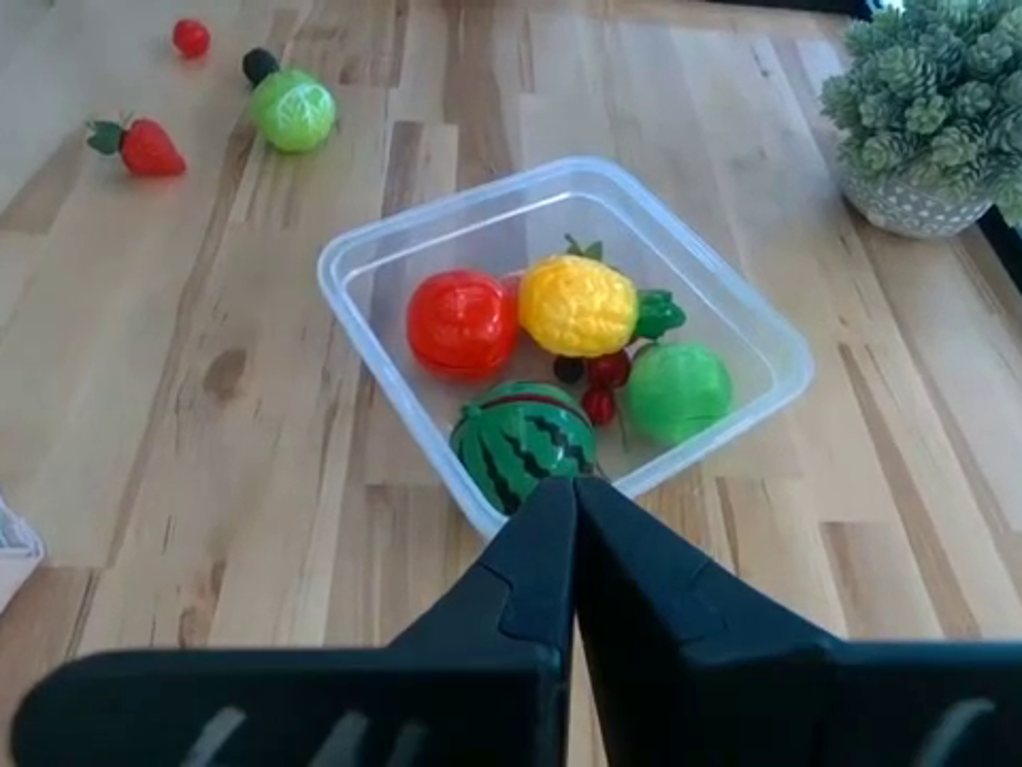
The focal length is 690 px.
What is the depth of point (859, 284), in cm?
45.9
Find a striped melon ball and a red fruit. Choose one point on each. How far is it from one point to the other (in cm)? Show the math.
Striped melon ball: pixel (529, 444), depth ≈ 27.5 cm
Red fruit: pixel (460, 322), depth ≈ 33.9 cm
Difference in the image plane ≈ 6.3 cm
Depth difference = 33.9 - 27.5 = 6.4 cm
Distance = √(difference in the image plane² + depth difference²) = √(6.3² + 6.4²) = 9.0 cm
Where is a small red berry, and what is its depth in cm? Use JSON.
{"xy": [192, 35], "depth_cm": 52.0}
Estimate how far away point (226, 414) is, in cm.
34.6
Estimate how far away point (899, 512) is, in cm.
35.4
